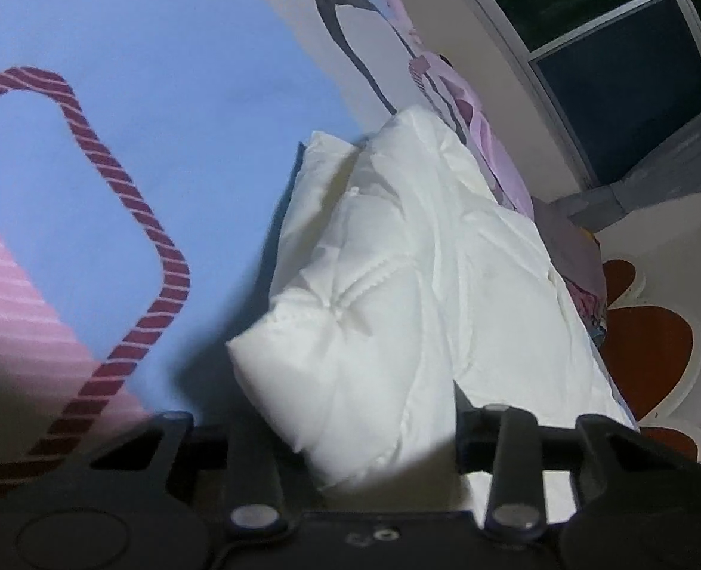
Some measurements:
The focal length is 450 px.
Input: Which one's nearer, the point at (235, 227) or the point at (571, 257)?
Output: the point at (235, 227)
Input: How far off is the point at (560, 192) from whoever took this picture?
Output: ~2.0 metres
Input: What's the distance from my viewpoint to the point at (65, 304)?
Output: ~0.1 metres
Input: Does the point at (538, 216) fall at a range of less than 4 metres from the camera? Reply YES or NO.
Output: YES
Input: depth from camera for the point at (498, 49)
Output: ~1.6 metres
Input: Is the gap between the camera and the point at (484, 65) smaller than 2.9 metres? Reply YES or NO.
Output: YES
